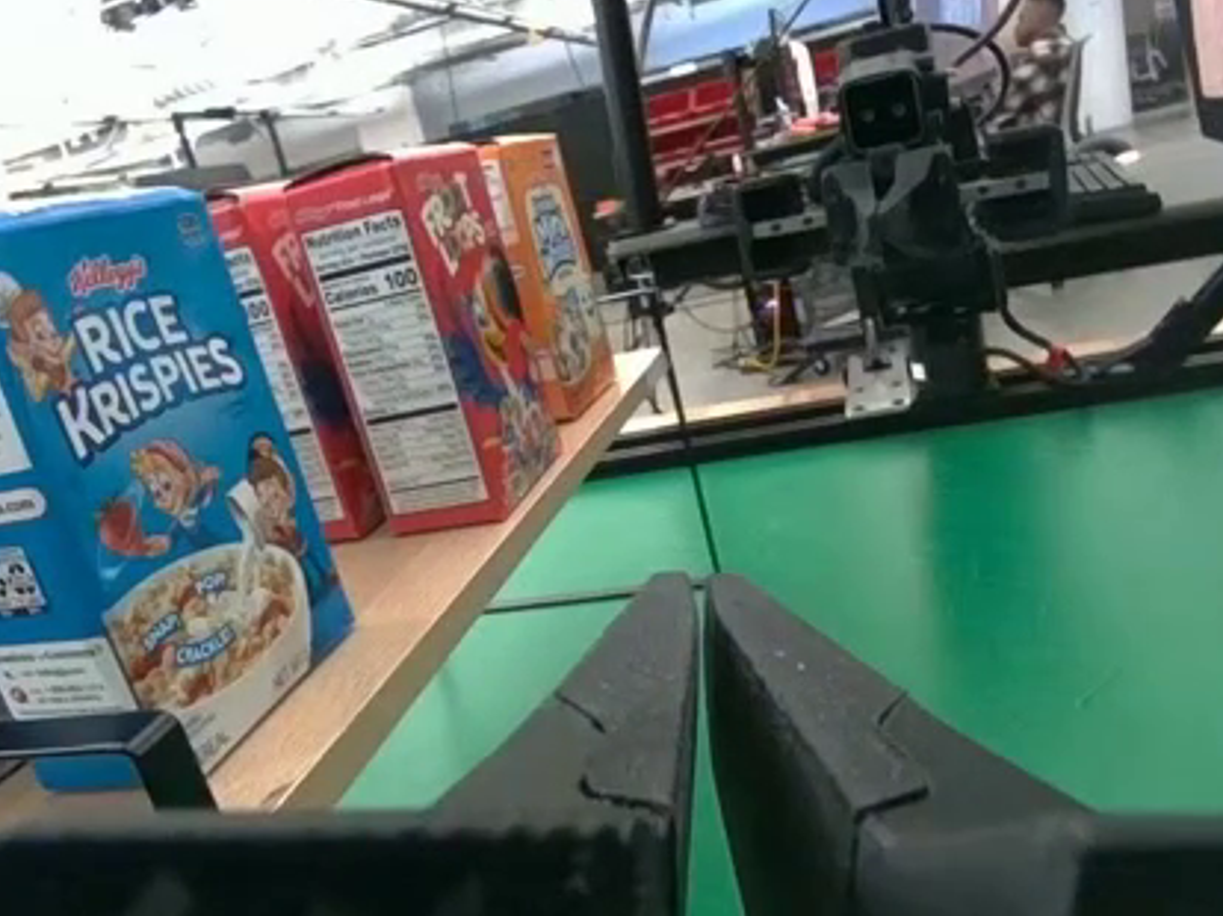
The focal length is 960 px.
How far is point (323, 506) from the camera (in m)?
0.329
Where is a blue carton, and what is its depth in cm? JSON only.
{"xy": [54, 364], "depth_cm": 18.4}
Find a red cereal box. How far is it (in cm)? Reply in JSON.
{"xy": [397, 229], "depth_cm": 28.9}
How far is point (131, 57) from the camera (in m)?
4.704
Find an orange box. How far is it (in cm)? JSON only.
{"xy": [574, 364], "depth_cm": 43.0}
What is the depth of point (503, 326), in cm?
34.0
